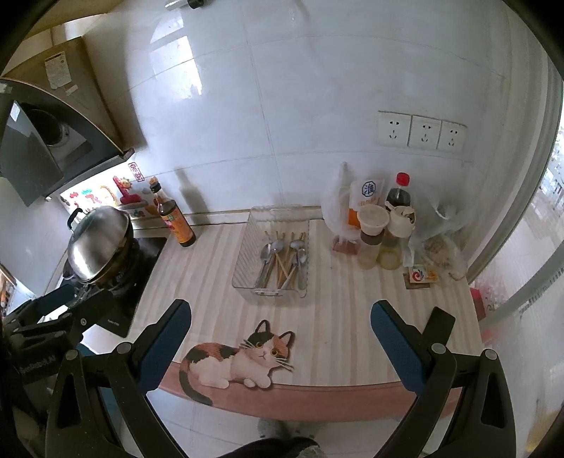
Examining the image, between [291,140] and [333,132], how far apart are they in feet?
0.337

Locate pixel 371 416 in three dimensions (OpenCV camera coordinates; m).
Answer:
(0.185, 0.361, 0.307)

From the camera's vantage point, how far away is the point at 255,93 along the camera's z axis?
401mm

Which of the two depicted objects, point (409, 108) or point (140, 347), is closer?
point (140, 347)

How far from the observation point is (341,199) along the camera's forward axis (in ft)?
1.738

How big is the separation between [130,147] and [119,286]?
458mm

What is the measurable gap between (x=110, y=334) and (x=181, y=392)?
0.337 metres

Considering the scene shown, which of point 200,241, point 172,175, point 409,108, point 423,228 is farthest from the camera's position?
point 200,241

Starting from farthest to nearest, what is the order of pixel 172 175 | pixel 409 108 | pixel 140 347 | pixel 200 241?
pixel 200 241 > pixel 172 175 > pixel 409 108 > pixel 140 347

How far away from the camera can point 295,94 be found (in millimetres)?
396

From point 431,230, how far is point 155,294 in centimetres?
81.4

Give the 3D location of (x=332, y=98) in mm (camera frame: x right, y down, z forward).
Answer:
(114, -310, 392)

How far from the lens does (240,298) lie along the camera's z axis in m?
0.543

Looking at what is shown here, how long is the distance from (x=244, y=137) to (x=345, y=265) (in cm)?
42.0

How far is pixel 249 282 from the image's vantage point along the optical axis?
557 mm

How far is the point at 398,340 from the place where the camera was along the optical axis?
0.079m

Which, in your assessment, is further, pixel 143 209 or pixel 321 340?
pixel 143 209

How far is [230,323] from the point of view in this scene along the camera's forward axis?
0.501 m

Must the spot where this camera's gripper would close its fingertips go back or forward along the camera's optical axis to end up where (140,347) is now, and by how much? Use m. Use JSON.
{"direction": "back", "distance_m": 0.062}

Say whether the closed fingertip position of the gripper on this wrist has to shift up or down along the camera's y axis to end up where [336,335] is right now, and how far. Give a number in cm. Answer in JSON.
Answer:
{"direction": "down", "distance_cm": 17.5}

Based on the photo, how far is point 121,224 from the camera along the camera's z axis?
0.575 m

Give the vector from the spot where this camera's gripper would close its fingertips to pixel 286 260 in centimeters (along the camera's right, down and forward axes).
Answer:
(1.5, 1.7, 46.4)

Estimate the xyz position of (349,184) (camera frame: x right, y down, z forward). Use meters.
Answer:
(0.181, -0.147, 0.539)

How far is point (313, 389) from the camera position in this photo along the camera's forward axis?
374mm

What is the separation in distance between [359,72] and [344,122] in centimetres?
13.2

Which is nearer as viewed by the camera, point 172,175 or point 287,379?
point 287,379

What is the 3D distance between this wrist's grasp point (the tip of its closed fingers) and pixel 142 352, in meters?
0.085
